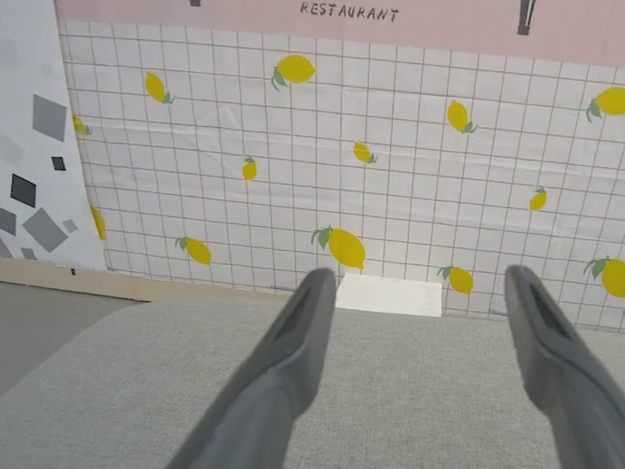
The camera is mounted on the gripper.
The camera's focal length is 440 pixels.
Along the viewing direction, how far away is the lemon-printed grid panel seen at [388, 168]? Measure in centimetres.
That's 86.8 centimetres.

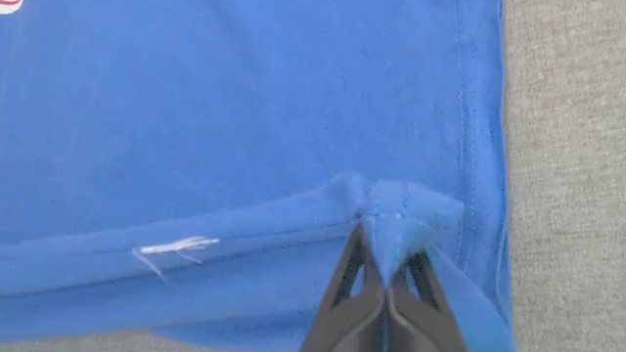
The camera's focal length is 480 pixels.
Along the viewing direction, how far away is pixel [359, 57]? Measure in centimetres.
That's 20.4 centimetres.

